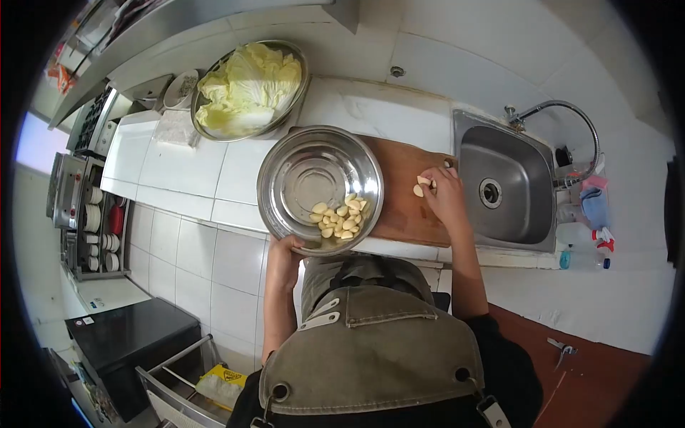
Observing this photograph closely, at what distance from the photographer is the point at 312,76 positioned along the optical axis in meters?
0.529

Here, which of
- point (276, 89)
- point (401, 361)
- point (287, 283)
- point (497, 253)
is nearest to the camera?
point (401, 361)

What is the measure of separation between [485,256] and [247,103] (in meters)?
0.670

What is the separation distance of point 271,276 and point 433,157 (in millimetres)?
442

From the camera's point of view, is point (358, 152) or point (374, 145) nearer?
point (358, 152)

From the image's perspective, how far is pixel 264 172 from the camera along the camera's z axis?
1.052 feet

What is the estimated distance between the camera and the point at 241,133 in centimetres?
39.3

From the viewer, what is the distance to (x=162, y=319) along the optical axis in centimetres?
110.0

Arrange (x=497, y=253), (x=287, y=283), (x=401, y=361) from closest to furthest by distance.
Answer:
(x=401, y=361), (x=287, y=283), (x=497, y=253)

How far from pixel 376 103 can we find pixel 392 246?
36.5 cm

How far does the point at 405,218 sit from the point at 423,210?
4.6 cm

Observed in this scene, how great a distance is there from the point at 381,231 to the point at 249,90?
412 mm

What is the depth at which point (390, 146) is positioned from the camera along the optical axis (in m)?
0.486

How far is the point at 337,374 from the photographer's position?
0.180 metres

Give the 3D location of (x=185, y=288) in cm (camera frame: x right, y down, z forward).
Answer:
(-128.8, 60.6, 130.2)

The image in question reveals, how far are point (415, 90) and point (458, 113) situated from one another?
14.2 cm

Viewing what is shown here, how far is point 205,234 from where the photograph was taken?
132.6 cm

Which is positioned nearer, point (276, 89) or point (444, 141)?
point (276, 89)

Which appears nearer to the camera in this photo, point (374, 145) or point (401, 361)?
point (401, 361)

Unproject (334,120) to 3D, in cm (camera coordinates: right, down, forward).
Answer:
(-3.4, -22.9, 51.5)

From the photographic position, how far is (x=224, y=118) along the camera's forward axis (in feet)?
1.229

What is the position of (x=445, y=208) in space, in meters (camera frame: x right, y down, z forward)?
(0.180, -0.007, 0.374)

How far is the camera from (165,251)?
1.306m
